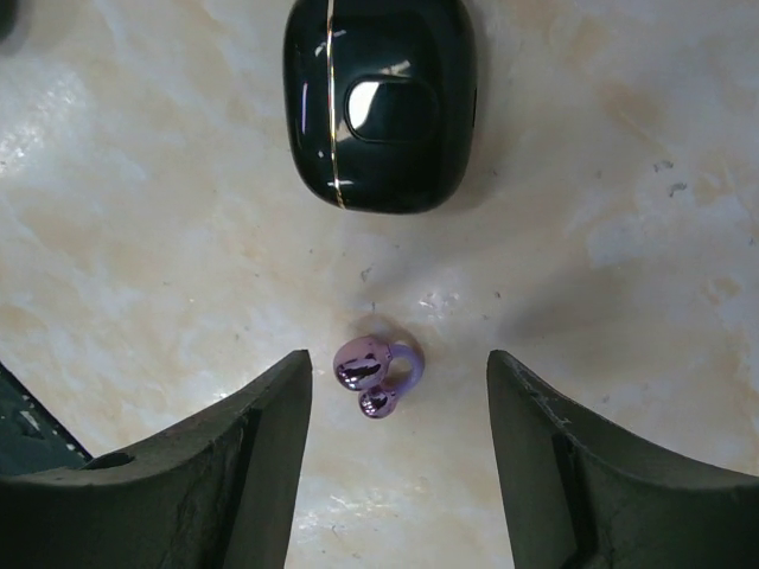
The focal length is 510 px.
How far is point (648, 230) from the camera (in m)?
0.133
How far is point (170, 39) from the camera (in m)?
0.140
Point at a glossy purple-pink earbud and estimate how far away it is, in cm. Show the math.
Location: (362, 360)
Endpoints: (355, 390), (401, 345)
Size in pixels = √((401 - 355)² + (390 - 345)²) = 64 px
Real size ≈ 2.0 cm
Distance from the camera = focal length × real size / size in pixels = 510 × 2.0 / 64 = 15.9 cm
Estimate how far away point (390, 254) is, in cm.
15.3
